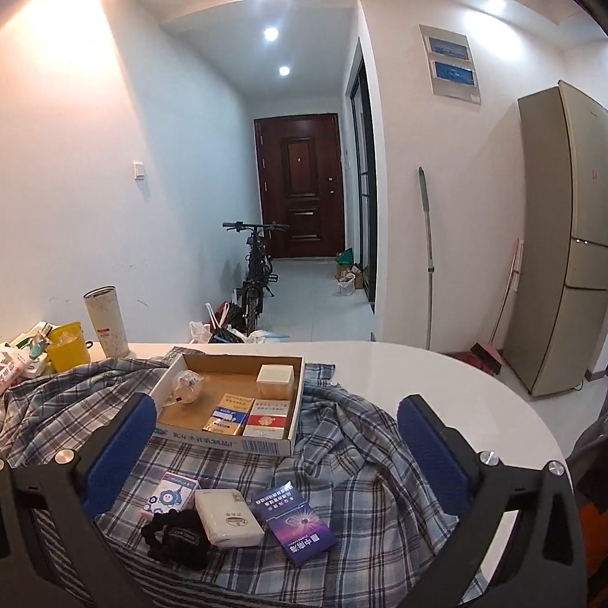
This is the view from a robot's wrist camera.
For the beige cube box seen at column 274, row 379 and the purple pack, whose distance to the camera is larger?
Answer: The beige cube box
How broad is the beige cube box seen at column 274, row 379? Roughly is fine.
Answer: ~57 mm
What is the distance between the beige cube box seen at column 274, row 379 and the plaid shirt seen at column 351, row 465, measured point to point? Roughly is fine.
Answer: ~175 mm
